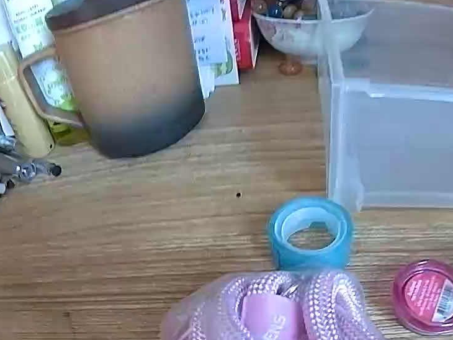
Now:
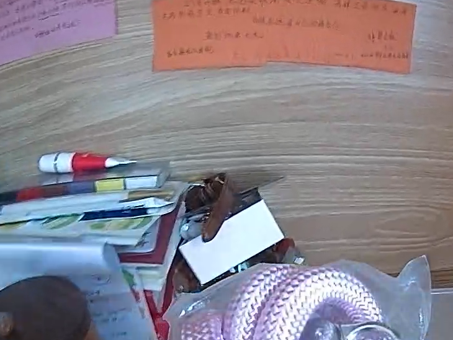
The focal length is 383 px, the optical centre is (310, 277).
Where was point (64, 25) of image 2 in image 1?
out of view
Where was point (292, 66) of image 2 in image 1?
out of view
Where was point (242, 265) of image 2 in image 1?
out of view
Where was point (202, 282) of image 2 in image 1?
out of view
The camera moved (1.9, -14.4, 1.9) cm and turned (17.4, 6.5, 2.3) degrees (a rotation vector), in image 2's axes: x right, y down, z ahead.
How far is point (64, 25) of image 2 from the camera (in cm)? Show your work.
In image 1: out of view, so can't triangulate
Depth by eye ≈ 20.5 cm
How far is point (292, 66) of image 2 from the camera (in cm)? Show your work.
In image 1: out of view, so can't triangulate
Depth by eye ≈ 27.1 cm
